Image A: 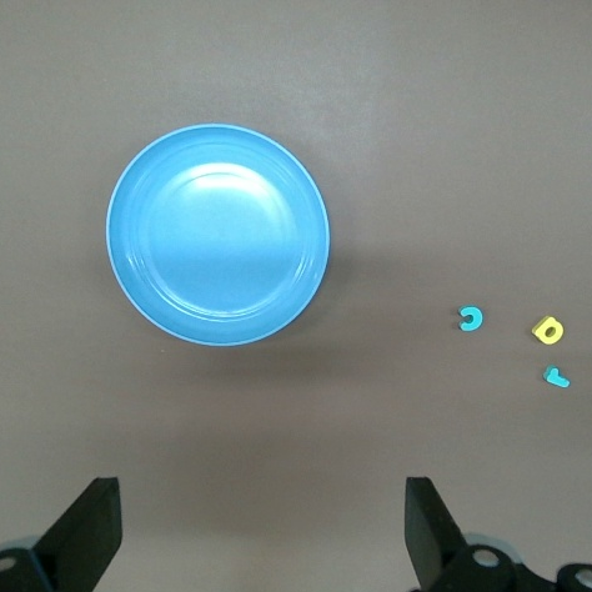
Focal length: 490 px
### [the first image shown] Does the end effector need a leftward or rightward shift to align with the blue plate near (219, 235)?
left

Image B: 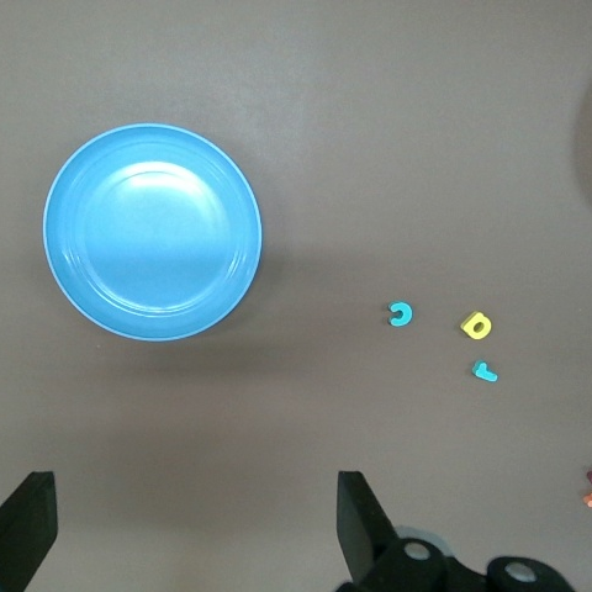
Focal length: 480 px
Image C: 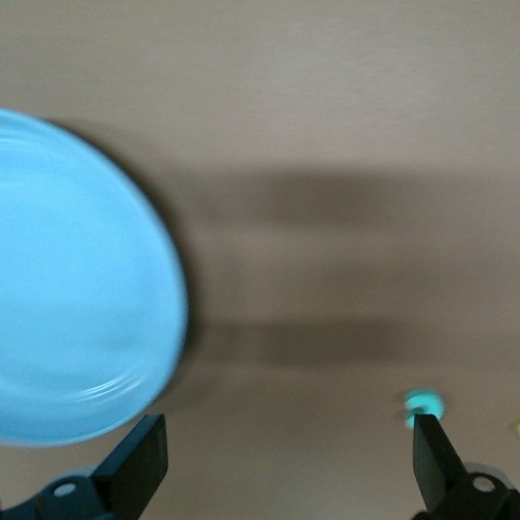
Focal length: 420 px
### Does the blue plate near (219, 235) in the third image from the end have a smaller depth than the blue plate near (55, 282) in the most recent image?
no

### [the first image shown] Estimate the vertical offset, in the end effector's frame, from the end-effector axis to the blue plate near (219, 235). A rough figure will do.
up 10 centimeters

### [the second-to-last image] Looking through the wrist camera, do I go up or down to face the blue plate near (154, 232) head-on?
up

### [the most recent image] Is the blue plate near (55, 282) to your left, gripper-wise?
yes

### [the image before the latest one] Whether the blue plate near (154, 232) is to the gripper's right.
no

